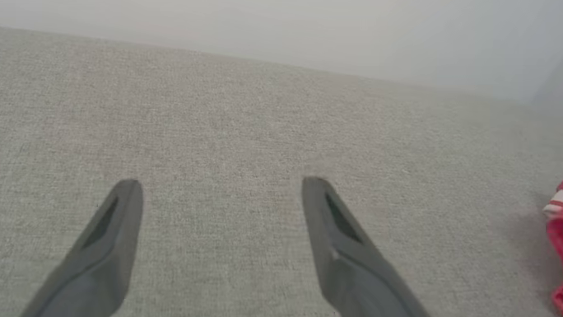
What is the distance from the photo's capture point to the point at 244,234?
21.7 cm

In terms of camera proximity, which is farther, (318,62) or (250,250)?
(318,62)

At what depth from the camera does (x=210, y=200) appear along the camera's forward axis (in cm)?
22.7

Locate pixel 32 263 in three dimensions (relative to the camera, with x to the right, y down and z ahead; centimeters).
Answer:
(-11.3, 4.8, 17.2)

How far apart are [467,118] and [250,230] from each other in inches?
10.42

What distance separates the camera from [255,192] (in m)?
0.242

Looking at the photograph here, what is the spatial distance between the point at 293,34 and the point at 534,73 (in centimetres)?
45.5

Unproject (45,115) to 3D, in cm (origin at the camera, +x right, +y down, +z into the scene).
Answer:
(-15.6, -2.8, 24.4)

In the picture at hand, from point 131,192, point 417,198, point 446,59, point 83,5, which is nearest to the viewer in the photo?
point 131,192

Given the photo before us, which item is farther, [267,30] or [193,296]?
[267,30]

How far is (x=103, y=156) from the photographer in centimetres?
23.0

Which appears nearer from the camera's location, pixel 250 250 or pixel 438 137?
pixel 250 250

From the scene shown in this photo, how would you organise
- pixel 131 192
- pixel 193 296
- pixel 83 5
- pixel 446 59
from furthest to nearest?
pixel 446 59 → pixel 83 5 → pixel 193 296 → pixel 131 192

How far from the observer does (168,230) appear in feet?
0.672

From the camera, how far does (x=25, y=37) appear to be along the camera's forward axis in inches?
12.82

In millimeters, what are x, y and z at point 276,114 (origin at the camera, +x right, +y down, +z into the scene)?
(-5, -35, 311)

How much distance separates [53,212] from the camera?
194 millimetres

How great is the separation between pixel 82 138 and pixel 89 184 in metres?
0.041

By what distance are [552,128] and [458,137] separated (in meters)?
0.144

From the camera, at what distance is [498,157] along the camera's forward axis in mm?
349

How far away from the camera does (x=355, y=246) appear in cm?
8.2

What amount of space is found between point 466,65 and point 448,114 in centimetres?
38.1
